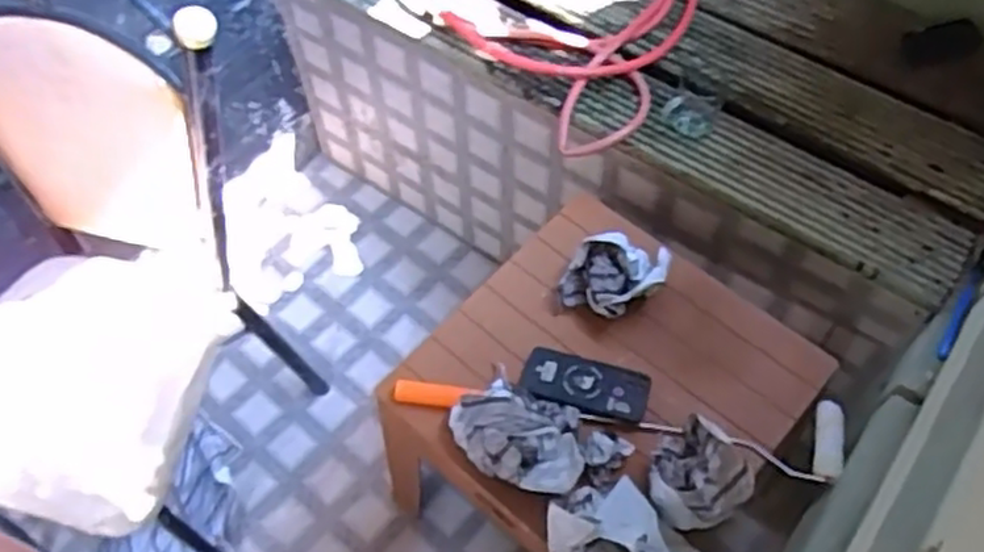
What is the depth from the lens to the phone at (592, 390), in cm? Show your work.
Edges: (522, 369), (647, 401)
Physical size across the view ≈ 17.4 cm
Apparent size = √((647 − 522)² + (401 − 369)²) = 129 px
Focal length ≈ 870 px
Distance from the camera = focal length × physical size / apparent size = 870 × 17.4 / 129 = 117.3 cm
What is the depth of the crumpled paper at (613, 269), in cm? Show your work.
Edges: (574, 254), (664, 283)
Physical size across the view ≈ 13.2 cm
Apparent size = √((664 − 574)² + (283 − 254)²) = 95 px
Distance from the camera = focal length × physical size / apparent size = 870 × 13.2 / 95 = 120.9 cm
